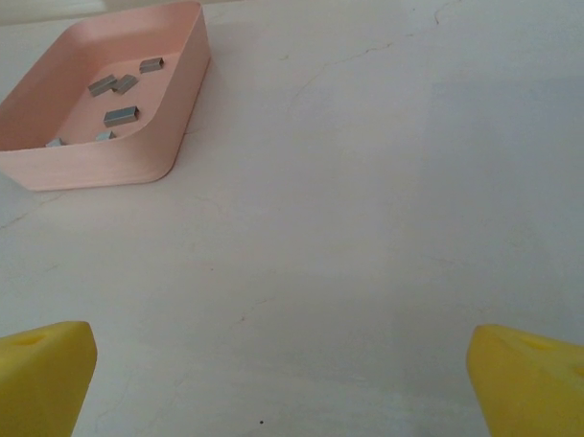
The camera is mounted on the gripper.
Need to align with the staples at (121, 117): what's my horizontal and vertical correction? Reply in plain English.
12.4 cm to the left and 0.3 cm up should do it.
Determine the axial distance between the fingertips and the staples at (121, 117). Reply in plain English.
Something like 22.3 cm.
